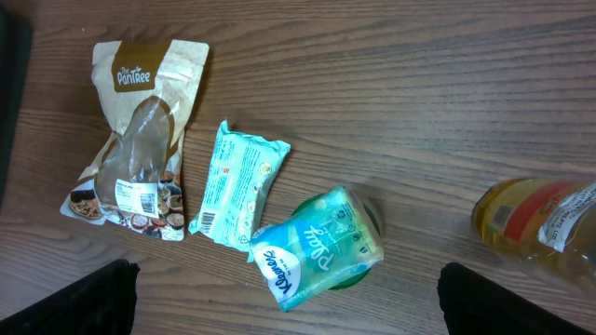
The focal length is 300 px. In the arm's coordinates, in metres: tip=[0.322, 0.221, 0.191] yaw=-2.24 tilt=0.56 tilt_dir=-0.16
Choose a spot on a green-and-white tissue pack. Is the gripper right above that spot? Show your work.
Green-and-white tissue pack: at (321, 246)
Going straight down, the gripper lands at: (339, 232)
Gap right in the image: about -0.011 m
Gap up in the image: about -0.009 m
Image right, in the arm's axes = (cos(yaw), sin(yaw)) = (cos(-2.24), sin(-2.24)) = (-0.620, -0.784)
Image up, in the arm's axes = (-sin(yaw), cos(yaw)) = (0.784, -0.620)
Move = gap right * image right + gap up * image up = -0.011 * (-0.620, -0.784) + (-0.009) * (0.784, -0.620) = (0.000, 0.014) m
Target = tip + move = (0.322, 0.221) + (0.000, 0.014) = (0.322, 0.235) m
Length of the move = sqrt(0.000^2 + 0.014^2) = 0.014 m
Lined up (within 0.02 m)? 0.014 < 0.02, so yes
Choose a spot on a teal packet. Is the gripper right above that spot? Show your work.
Teal packet: at (237, 181)
Going straight down, the gripper lands at: (339, 232)
Gap right in the image: about -0.114 m
Gap up in the image: about 0.030 m
Image right, in the arm's axes = (cos(yaw), sin(yaw)) = (cos(-2.24), sin(-2.24)) = (-0.620, -0.784)
Image up, in the arm's axes = (-sin(yaw), cos(yaw)) = (0.784, -0.620)
Move = gap right * image right + gap up * image up = -0.114 * (-0.620, -0.784) + 0.030 * (0.784, -0.620) = (0.094, 0.071) m
Target = tip + move = (0.322, 0.221) + (0.094, 0.071) = (0.416, 0.292) m
Length of the move = sqrt(0.094^2 + 0.071^2) = 0.118 m
Lined up (within 0.02 m)? 0.118 >= 0.02, so no
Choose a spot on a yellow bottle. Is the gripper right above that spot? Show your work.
Yellow bottle: at (545, 223)
Going straight down, the gripper lands at: (339, 232)
Gap right in the image: about 0.098 m
Gap up in the image: about 0.011 m
Image right, in the arm's axes = (cos(yaw), sin(yaw)) = (cos(-2.24), sin(-2.24)) = (-0.620, -0.784)
Image up, in the arm's axes = (-sin(yaw), cos(yaw)) = (0.784, -0.620)
Move = gap right * image right + gap up * image up = 0.098 * (-0.620, -0.784) + 0.011 * (0.784, -0.620) = (-0.052, -0.084) m
Target = tip + move = (0.322, 0.221) + (-0.052, -0.084) = (0.270, 0.137) m
Length of the move = sqrt((-0.052)^2 + (-0.084)^2) = 0.099 m
Lined up (within 0.02 m)? 0.099 >= 0.02, so no
